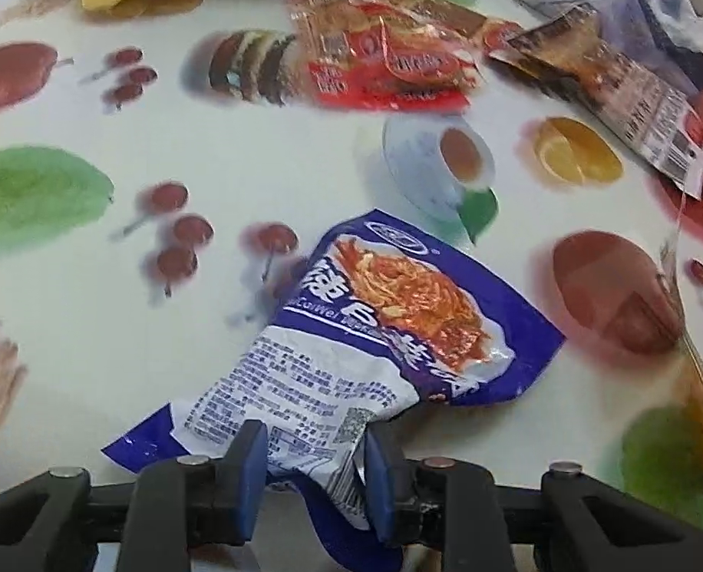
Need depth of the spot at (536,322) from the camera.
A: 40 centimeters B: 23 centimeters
B
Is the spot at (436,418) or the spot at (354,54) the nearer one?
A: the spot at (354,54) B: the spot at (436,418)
B
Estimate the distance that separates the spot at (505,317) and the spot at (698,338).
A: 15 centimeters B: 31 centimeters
A
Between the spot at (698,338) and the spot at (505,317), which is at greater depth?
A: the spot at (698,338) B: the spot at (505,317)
A
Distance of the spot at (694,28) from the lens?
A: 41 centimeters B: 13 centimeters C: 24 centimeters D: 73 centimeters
A
